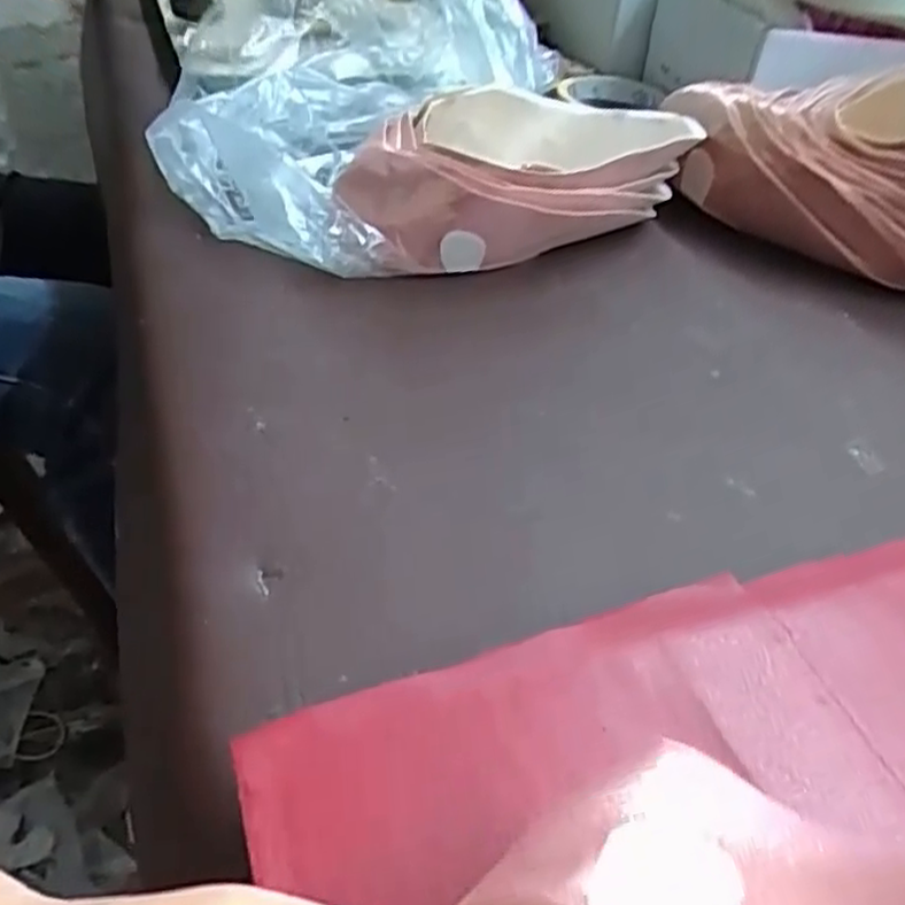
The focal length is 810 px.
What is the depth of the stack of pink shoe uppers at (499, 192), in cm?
47.0
